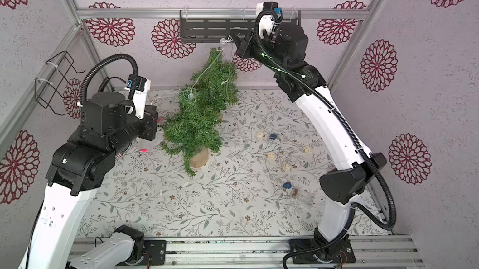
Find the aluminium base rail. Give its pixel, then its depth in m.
(262, 253), 0.763 m
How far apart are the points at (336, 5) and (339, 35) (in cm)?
15.6
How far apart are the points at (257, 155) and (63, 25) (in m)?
0.93
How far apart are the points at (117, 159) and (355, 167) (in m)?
0.85
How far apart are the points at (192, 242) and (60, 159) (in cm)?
57.8
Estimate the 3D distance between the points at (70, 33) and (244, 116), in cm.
82.3
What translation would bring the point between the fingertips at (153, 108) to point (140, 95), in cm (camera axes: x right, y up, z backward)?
-0.3, 2.7, 10.7
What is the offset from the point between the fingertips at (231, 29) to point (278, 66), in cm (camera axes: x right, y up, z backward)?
10.6, -12.8, 10.2
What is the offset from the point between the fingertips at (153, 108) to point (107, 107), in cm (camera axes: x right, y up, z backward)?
-2.6, -0.1, 22.1
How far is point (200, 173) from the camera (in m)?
0.93
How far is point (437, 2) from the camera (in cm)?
69.1
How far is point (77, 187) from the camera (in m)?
0.36
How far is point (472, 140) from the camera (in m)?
0.60
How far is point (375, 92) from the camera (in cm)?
95.3
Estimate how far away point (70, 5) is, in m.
0.90
